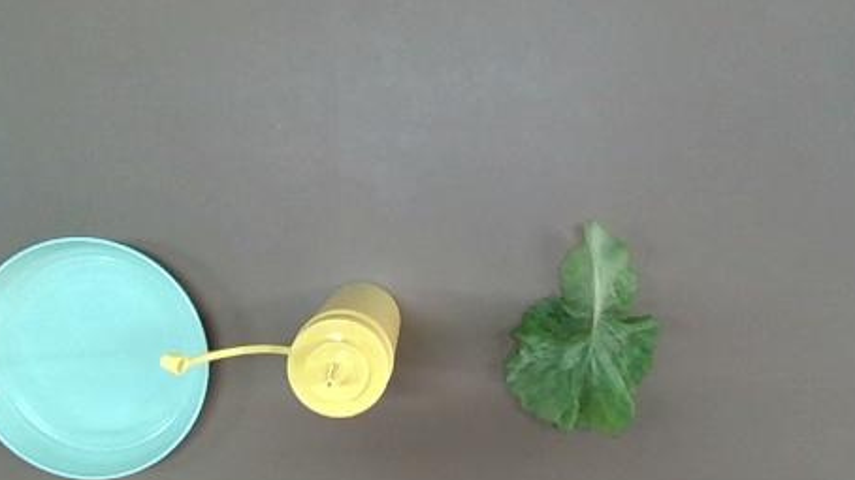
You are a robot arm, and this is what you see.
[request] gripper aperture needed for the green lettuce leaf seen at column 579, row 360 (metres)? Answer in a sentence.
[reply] In reality, the green lettuce leaf seen at column 579, row 360 is 0.105m wide.
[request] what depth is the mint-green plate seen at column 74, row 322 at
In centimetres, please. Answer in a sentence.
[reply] Relative to the camera, the mint-green plate seen at column 74, row 322 sits at a depth of 59.4cm.
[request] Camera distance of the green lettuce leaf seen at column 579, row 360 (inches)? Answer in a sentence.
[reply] The green lettuce leaf seen at column 579, row 360 sits 23.1in from the camera.
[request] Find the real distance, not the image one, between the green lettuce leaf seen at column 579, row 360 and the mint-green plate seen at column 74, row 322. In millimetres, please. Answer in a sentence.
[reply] Measured point to point, the green lettuce leaf seen at column 579, row 360 and the mint-green plate seen at column 74, row 322 are 412mm apart.
